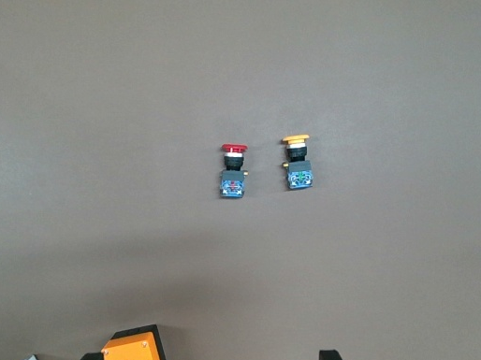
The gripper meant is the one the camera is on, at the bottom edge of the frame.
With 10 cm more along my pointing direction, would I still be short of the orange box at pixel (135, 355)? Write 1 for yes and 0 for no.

1

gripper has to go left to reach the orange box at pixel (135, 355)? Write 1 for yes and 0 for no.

1

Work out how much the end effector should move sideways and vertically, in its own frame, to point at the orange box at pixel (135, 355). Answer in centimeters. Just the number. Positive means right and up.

(-13.3, -17.1)

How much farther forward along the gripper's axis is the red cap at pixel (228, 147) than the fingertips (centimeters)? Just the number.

37.7

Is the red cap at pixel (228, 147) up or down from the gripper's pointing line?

up

